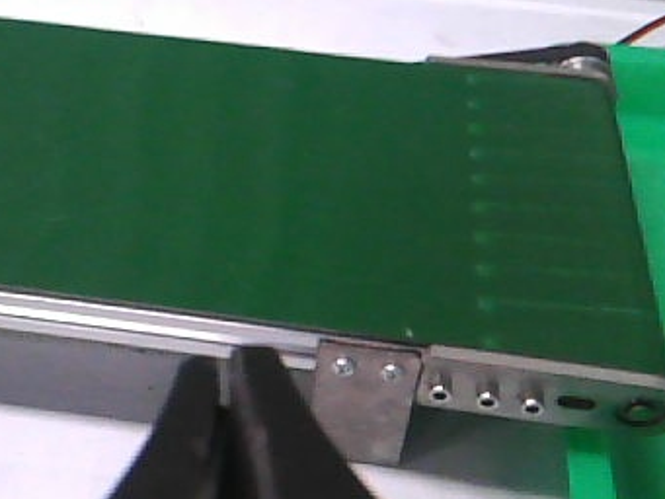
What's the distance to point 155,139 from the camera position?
Roughly 34.3cm.
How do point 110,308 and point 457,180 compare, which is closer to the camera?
Pretty sure it's point 110,308.
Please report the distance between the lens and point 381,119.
Roughly 36.0cm from the viewpoint.
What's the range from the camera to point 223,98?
Roughly 36.0cm from the viewpoint.
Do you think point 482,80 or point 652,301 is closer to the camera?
Point 652,301, it seems.
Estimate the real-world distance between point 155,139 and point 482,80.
The distance is about 13.1cm.
